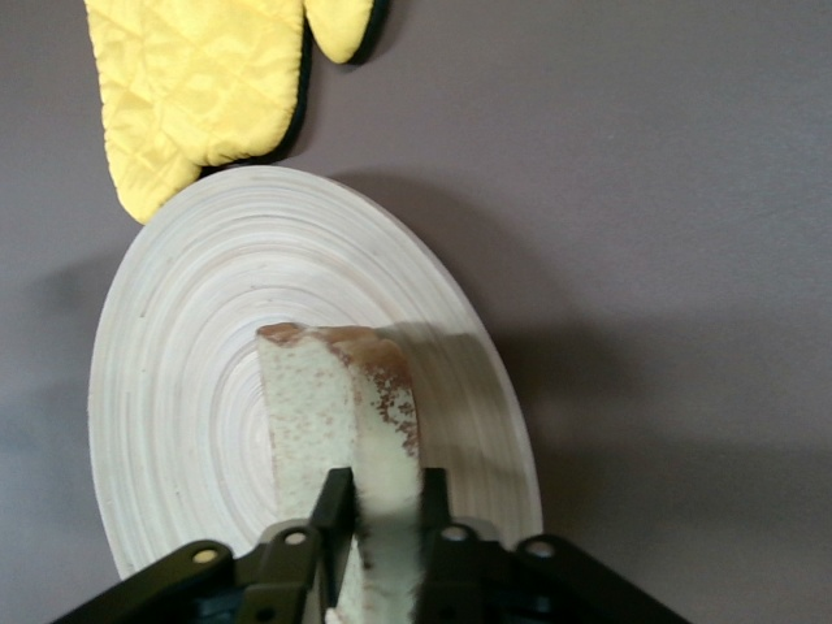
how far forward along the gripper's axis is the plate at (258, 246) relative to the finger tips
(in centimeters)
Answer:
Close to 10.3 centimeters.
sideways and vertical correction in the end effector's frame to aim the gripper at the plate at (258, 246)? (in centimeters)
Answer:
It's 7.0 centimeters left and 8.3 centimeters up.
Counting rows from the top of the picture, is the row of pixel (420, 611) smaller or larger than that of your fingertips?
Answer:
The row number is larger for pixel (420, 611).
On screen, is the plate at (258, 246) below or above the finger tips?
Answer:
In the picture, the plate at (258, 246) is above the finger tips.
